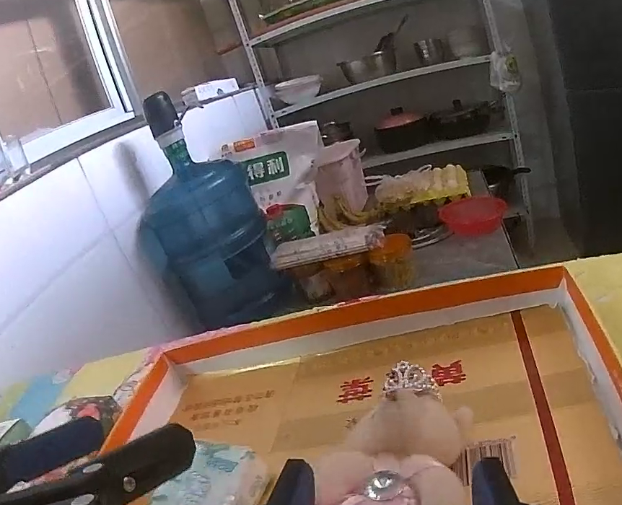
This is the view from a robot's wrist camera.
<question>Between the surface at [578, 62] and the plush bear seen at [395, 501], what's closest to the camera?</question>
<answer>The plush bear seen at [395, 501]</answer>
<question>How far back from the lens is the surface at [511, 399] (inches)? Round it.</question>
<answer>Approx. 8 in</answer>
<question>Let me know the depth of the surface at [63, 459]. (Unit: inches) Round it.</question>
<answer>Approx. 7 in</answer>
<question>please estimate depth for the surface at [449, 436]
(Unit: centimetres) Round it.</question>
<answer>Approx. 16 cm</answer>
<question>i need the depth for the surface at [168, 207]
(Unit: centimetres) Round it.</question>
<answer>Approx. 100 cm</answer>
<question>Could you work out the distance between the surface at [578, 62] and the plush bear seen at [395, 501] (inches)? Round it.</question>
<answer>Approx. 68 in</answer>
